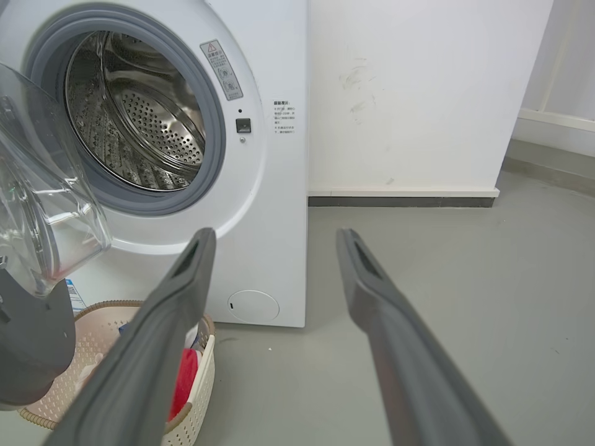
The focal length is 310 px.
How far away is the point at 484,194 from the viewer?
1146 millimetres

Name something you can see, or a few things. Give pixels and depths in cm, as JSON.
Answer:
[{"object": "drum", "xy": [136, 124], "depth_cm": 84.1}, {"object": "washing machine", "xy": [260, 217], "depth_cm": 53.3}, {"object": "round filter cap", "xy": [253, 305], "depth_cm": 66.4}, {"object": "pale woven basket", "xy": [202, 373], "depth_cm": 46.8}]

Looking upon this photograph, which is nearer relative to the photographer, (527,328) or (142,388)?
(142,388)

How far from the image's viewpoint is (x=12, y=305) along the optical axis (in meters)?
0.232

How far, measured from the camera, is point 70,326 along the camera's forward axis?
34.4 cm

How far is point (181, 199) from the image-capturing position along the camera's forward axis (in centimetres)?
54.2

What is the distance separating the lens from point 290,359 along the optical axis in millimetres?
664

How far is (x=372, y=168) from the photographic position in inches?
43.96

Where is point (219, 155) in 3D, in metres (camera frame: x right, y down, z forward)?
(-0.129, -0.110, 0.492)

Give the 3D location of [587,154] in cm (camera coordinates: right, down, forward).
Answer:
(131.4, -31.1, 145.1)

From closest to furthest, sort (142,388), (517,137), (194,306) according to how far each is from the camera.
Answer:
(142,388) < (194,306) < (517,137)

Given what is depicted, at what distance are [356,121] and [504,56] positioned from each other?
45.1cm

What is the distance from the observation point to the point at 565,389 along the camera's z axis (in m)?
0.616

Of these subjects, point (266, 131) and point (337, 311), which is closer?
point (266, 131)

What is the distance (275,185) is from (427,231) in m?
0.733

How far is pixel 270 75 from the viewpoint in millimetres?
406

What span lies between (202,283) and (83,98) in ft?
2.781

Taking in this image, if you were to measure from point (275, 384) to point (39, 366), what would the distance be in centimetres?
46.1
